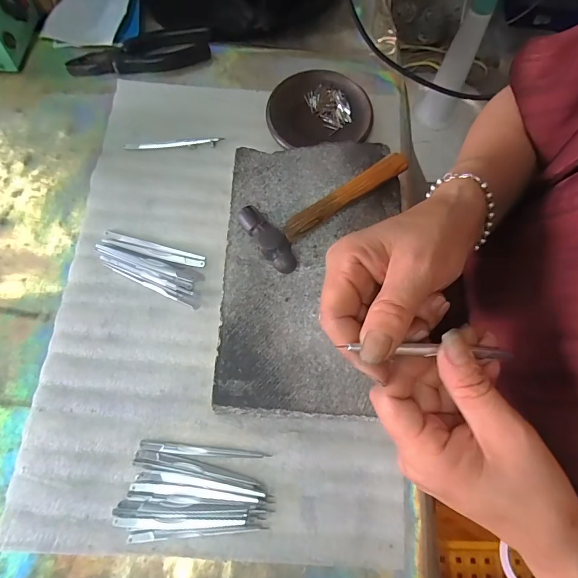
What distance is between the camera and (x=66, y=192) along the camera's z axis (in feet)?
1.274

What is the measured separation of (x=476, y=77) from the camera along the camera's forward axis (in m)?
1.181

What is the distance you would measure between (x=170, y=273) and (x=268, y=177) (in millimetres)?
130

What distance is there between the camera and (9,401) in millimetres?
321

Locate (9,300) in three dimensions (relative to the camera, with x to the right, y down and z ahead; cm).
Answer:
(-26.4, 1.1, 35.0)

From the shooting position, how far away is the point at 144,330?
1.119 feet

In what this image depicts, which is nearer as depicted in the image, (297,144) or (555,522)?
(555,522)

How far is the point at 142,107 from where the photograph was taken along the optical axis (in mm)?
413

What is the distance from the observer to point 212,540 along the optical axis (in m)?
0.290

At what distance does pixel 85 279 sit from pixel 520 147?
0.386 metres

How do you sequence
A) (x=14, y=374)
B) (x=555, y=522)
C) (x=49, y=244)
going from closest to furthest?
(x=555, y=522), (x=14, y=374), (x=49, y=244)

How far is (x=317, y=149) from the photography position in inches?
13.51

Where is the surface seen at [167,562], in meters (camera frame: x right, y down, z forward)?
(-0.096, 0.216, 0.288)

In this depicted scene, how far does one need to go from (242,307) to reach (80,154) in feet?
0.894

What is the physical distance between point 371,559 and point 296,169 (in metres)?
0.332

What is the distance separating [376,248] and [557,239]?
0.114 meters

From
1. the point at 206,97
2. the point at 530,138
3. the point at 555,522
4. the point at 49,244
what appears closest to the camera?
the point at 555,522

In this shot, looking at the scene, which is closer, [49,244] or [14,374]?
[14,374]

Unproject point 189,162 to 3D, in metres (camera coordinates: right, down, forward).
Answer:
(-0.107, -0.136, 0.402)

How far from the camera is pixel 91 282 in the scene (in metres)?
0.355

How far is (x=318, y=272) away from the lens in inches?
12.06

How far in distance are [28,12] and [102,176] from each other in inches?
9.20

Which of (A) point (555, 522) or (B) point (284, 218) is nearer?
(A) point (555, 522)
